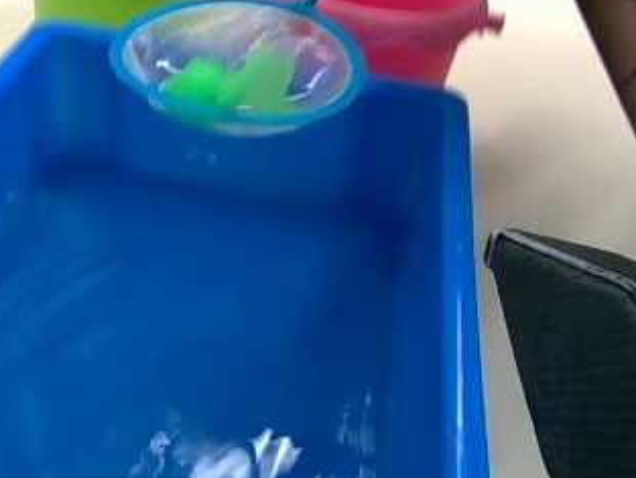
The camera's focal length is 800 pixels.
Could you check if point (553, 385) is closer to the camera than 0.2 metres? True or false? True.
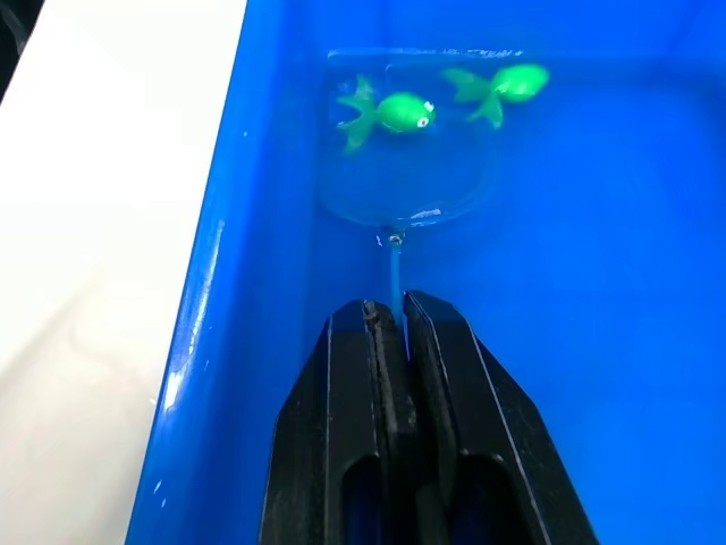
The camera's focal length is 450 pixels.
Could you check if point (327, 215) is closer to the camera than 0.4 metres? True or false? True.
